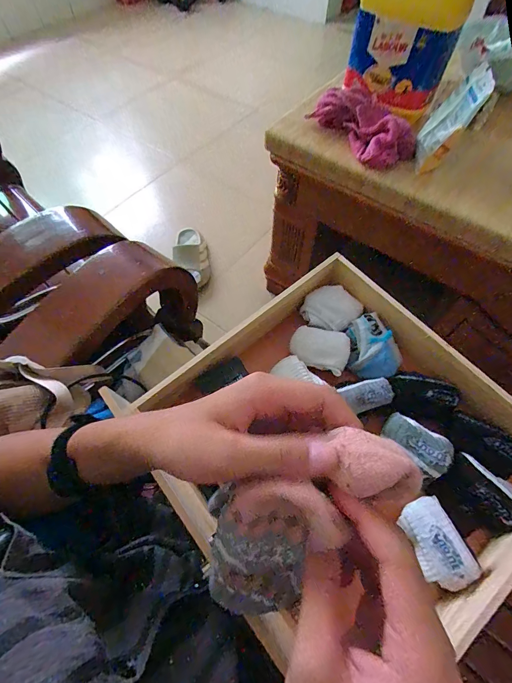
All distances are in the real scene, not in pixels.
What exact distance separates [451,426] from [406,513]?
13.2cm

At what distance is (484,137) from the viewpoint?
81.6cm

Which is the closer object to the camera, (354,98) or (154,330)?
(154,330)

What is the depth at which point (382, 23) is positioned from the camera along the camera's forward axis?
0.684 m

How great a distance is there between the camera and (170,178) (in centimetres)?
172.4

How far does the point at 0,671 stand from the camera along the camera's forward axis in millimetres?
185

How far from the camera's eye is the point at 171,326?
680 millimetres

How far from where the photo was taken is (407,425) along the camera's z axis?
0.437 m

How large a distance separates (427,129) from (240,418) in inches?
30.60

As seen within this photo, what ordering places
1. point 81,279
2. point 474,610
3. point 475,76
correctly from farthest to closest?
point 475,76 > point 81,279 > point 474,610

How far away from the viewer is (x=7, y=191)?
1.085 metres

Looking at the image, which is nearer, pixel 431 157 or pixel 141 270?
pixel 141 270

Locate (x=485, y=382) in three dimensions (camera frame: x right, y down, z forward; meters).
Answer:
(0.299, 0.053, 0.439)

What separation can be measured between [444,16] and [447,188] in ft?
1.020

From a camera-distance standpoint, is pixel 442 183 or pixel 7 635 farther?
pixel 442 183

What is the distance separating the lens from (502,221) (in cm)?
65.3

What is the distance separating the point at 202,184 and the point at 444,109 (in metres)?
1.249

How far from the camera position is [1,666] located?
0.612 feet

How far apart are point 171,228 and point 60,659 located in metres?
1.618

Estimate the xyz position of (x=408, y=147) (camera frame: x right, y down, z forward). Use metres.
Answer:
(0.315, -0.401, 0.698)

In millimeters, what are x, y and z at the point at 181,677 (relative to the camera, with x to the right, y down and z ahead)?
(-61, 277, 279)

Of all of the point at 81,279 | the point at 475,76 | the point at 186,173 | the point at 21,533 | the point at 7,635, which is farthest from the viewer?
the point at 186,173

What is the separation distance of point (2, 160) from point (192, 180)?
82.3 cm
